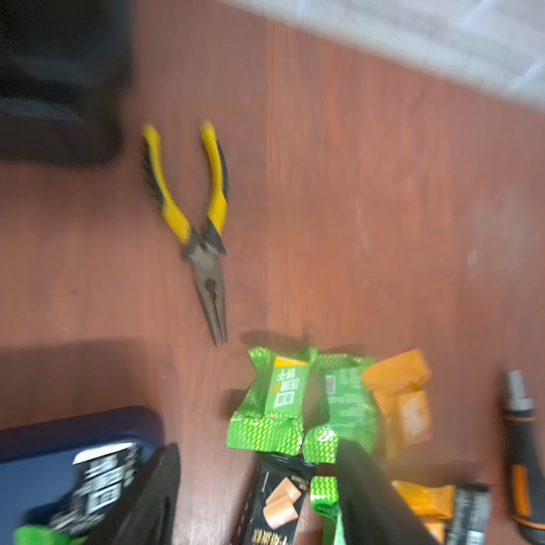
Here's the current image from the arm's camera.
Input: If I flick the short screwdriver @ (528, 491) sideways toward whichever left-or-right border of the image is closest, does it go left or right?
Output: right
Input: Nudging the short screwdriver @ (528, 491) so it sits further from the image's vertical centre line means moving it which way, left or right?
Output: right
